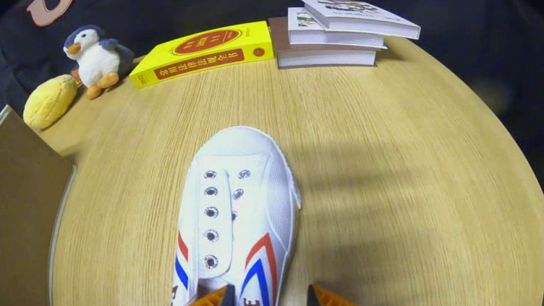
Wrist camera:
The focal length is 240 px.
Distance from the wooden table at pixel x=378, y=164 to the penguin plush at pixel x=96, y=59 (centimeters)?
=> 58.1 cm
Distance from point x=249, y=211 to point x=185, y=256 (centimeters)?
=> 5.3 cm
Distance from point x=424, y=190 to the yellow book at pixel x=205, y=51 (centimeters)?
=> 39.0 cm
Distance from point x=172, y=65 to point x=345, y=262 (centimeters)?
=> 42.0 cm
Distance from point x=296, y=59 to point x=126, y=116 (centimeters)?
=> 28.7 cm
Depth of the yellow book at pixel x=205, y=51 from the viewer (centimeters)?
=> 36.4 cm
